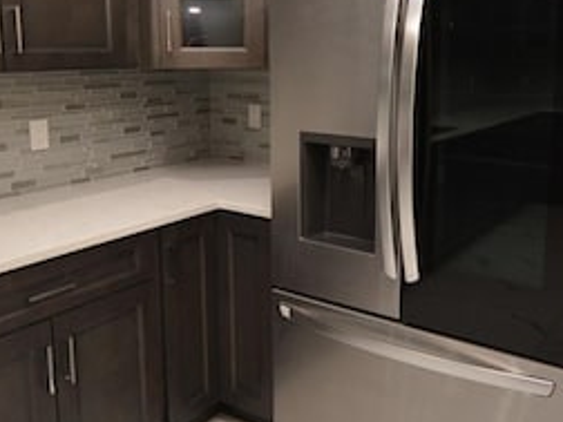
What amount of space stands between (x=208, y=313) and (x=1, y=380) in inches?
30.0

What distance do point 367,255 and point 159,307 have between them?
80 cm

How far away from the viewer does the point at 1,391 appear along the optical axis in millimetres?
1797

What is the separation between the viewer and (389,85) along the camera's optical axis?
1497mm

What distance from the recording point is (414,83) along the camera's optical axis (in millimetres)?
1473

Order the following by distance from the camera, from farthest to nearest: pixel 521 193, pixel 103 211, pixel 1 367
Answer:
pixel 103 211
pixel 1 367
pixel 521 193

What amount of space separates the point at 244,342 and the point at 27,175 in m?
1.01

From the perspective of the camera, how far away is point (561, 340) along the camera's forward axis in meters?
1.50

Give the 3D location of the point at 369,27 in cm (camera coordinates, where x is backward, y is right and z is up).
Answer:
(-154, 23, 48)

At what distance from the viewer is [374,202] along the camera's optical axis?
5.89 feet

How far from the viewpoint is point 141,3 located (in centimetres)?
217

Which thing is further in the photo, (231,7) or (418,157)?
(231,7)

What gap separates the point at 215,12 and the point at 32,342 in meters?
1.23

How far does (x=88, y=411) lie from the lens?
2.05 metres

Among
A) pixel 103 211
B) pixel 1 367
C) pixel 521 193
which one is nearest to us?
pixel 521 193

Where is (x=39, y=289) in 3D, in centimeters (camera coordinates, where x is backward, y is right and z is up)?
(-181, -66, -20)

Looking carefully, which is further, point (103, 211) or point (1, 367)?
point (103, 211)

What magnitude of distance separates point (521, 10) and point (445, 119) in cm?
33

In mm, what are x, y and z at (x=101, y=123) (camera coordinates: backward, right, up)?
(-2598, -734, 374)

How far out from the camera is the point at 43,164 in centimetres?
243

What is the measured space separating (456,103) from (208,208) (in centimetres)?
104

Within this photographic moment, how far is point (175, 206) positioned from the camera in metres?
2.21

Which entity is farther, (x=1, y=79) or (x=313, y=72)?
(x=1, y=79)
